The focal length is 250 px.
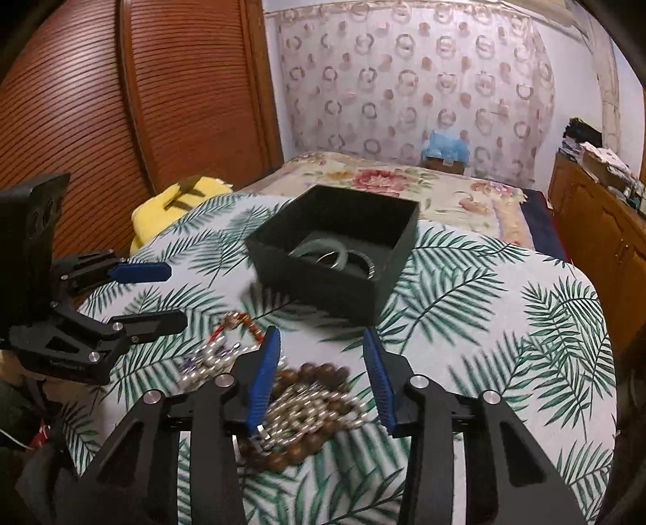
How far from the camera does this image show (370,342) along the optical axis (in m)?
0.10

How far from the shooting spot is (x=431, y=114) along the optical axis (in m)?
1.52

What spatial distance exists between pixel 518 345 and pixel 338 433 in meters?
0.17

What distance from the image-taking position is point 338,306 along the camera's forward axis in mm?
200

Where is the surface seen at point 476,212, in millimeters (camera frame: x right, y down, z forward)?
(630, -246, 854)

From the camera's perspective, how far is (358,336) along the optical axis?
0.20 metres

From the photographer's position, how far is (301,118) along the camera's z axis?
196.8 centimetres

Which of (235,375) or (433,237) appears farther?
(433,237)

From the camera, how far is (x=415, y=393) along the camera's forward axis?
69 mm

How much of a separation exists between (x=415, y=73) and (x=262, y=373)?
6.979ft

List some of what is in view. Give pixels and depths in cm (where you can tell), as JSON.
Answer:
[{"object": "yellow plush toy", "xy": [178, 202], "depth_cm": 64.6}, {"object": "pale green bangle", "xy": [319, 247]}, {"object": "slatted wooden door", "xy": [101, 101]}, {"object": "brown wooden bead string", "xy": [312, 442]}, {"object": "red bead bracelet", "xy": [236, 320]}, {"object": "metal ring", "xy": [355, 259]}]

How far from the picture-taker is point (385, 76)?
1449 millimetres

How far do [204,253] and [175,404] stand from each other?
283 mm

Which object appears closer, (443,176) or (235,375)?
(235,375)

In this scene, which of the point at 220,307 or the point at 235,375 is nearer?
the point at 235,375

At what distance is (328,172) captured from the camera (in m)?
1.22

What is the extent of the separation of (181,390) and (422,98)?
214.0 centimetres

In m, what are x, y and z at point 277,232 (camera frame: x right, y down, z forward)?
(-0.045, -0.042, 0.254)
